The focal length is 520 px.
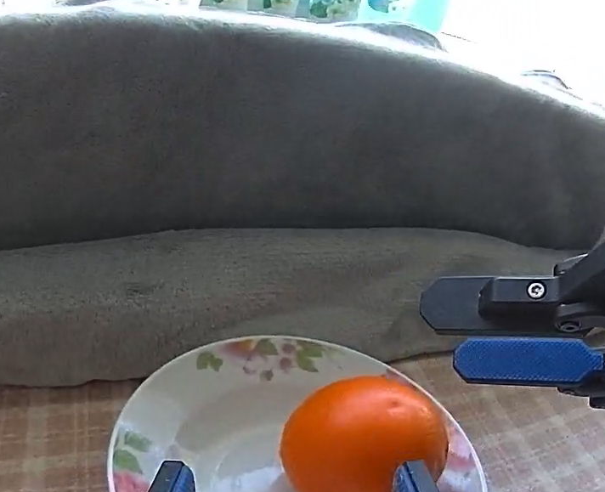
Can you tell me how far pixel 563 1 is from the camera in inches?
48.07

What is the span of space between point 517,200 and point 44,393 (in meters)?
0.37

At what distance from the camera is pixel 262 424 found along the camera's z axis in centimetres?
26.6

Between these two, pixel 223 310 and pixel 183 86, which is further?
pixel 223 310

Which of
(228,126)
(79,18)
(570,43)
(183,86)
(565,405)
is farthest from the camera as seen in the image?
(570,43)

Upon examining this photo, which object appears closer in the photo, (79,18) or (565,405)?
(79,18)

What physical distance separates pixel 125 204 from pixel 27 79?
3.63 inches

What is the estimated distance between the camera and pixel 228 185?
0.31 meters

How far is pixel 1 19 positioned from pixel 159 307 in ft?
0.59

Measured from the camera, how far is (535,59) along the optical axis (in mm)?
1297

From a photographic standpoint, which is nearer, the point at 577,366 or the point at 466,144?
the point at 577,366

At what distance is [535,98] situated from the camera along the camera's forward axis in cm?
36.0

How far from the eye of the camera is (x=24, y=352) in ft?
0.80

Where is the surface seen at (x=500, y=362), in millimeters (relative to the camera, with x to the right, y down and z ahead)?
(78, 44, 191)

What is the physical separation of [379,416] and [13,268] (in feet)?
0.66

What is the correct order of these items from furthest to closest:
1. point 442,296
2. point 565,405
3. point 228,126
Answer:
point 565,405 > point 228,126 > point 442,296

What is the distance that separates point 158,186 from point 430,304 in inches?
7.24

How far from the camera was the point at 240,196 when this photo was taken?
313 mm

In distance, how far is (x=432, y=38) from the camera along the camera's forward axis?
399 millimetres

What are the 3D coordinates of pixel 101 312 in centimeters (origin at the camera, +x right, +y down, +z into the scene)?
(-10.4, 3.2, 25.6)

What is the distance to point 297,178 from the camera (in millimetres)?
321

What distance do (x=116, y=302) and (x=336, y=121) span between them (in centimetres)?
16.5

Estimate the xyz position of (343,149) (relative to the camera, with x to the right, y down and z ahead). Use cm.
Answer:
(2.5, -6.0, 32.3)
